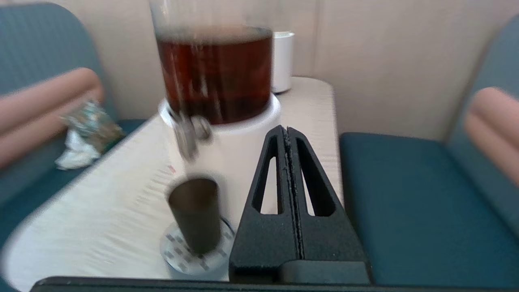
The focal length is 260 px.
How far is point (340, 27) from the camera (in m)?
1.20
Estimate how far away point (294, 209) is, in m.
0.08
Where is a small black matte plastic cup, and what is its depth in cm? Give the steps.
Location: (191, 198)
Edge pixels: (186, 180), (216, 246)
Span in the image = √((216 - 186)² + (246 - 180)²) = 72 px
Actual span ≈ 11.7 cm
Distance from the camera = focal length × actual span / span in the image = 260 × 11.7 / 72 = 42.2 cm
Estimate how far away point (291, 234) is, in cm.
7.0
